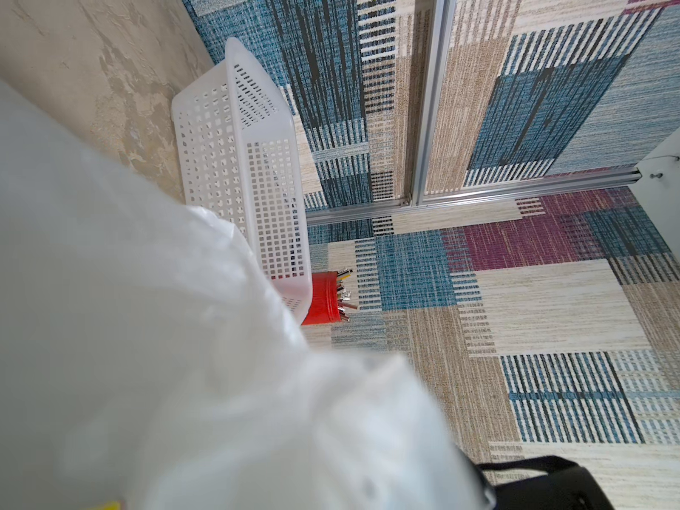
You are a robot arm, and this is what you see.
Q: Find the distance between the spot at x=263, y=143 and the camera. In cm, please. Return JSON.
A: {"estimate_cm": 53.5}
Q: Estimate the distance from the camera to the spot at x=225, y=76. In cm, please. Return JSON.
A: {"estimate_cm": 29.5}
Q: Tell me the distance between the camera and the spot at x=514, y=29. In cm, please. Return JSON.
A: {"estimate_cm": 49.1}
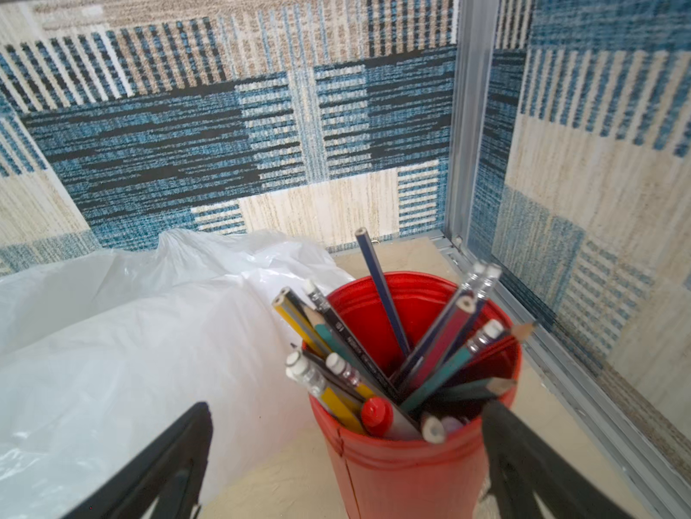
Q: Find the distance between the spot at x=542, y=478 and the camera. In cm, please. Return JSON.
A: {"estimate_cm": 6.8}
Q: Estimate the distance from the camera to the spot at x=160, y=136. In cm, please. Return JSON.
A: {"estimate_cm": 39.0}
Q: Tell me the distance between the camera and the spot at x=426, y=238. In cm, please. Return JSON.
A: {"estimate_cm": 50.0}
